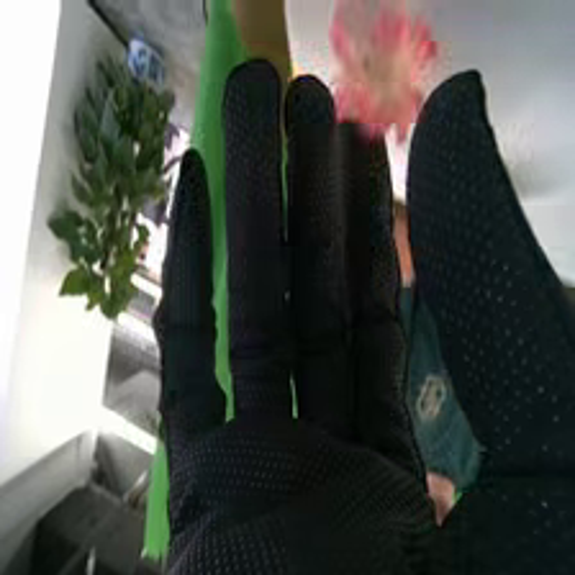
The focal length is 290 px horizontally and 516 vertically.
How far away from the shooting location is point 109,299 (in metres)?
2.301

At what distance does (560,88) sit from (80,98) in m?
2.522

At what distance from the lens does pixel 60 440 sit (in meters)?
2.458

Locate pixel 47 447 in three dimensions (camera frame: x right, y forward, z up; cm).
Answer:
(-197.2, 233.5, -74.3)

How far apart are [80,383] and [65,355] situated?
0.296m

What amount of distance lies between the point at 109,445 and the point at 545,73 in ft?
12.317

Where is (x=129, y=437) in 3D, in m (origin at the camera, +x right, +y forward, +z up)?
(-1.736, 3.115, -0.926)

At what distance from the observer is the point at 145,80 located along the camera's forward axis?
2.116 m

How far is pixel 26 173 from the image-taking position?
70.35 inches

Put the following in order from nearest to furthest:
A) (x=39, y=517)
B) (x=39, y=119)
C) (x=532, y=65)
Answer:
(x=532, y=65) → (x=39, y=119) → (x=39, y=517)

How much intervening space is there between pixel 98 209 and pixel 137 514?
1705 mm

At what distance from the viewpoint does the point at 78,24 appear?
1.876 m

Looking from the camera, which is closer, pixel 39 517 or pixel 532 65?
pixel 532 65

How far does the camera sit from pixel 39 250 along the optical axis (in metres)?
1.935

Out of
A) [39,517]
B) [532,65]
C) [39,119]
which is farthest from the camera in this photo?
[39,517]

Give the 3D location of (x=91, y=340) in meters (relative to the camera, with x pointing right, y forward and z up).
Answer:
(-1.770, 2.558, -0.273)

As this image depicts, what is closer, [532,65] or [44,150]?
[532,65]

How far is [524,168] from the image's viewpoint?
0.439ft

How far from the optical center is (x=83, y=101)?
200.4cm

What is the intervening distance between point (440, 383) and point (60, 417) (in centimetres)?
288.5

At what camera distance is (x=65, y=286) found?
6.896ft

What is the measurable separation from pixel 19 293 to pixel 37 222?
11.31 inches
